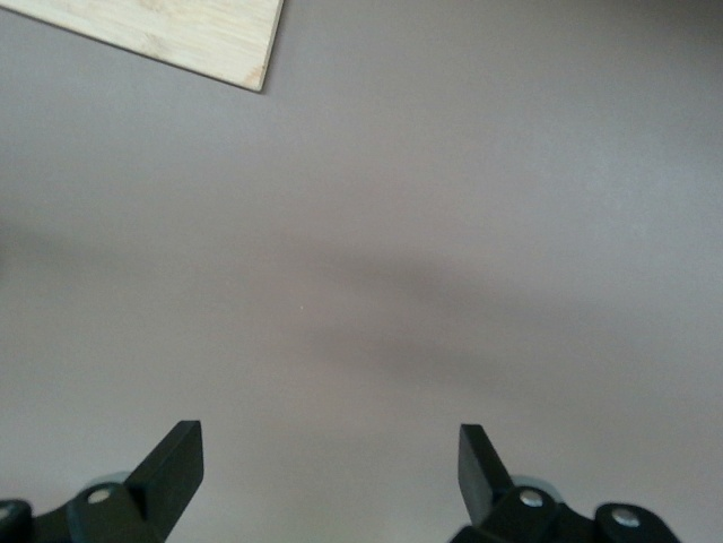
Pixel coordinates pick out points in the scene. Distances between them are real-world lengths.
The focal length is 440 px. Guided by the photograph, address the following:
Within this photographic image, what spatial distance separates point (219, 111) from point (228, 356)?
0.866 feet

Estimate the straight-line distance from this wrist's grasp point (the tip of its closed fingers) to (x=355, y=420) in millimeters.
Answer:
385

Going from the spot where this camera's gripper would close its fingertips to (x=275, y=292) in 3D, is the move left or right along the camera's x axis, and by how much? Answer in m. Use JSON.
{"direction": "left", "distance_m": 0.087}

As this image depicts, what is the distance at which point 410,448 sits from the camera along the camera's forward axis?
0.546 meters

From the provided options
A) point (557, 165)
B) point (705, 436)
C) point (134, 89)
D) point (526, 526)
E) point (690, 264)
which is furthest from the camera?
point (705, 436)

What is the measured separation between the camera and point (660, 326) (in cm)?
52.6

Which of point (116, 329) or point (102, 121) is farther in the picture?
point (116, 329)

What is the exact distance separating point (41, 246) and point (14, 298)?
0.068m

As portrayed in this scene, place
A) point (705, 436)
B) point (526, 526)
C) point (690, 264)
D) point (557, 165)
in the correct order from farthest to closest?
point (705, 436) > point (690, 264) > point (557, 165) > point (526, 526)

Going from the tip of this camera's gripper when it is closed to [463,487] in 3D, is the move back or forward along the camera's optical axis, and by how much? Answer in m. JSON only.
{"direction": "back", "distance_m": 0.022}

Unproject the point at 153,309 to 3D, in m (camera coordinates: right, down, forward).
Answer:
(-0.232, 0.040, 0.477)

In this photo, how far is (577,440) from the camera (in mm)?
561

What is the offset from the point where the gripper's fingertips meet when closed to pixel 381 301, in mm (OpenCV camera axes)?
(30, -28, 329)

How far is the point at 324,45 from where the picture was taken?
42.1 cm

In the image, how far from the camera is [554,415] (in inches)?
21.60

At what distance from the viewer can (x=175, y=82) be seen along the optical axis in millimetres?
421

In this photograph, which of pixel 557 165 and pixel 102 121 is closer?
pixel 102 121

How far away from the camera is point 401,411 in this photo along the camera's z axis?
531 mm

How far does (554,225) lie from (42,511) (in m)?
0.698

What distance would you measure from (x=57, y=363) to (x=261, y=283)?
249 mm

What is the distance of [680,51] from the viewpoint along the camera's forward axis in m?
0.445

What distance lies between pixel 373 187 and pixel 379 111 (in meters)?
0.076

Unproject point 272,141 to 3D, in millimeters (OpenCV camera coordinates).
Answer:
(-92, -132, 441)

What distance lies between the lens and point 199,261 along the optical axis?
46.7 centimetres

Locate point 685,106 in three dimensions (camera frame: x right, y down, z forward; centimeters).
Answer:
(34.1, -17.7, 46.0)

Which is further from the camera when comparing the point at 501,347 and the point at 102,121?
the point at 501,347

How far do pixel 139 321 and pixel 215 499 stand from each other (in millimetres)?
247
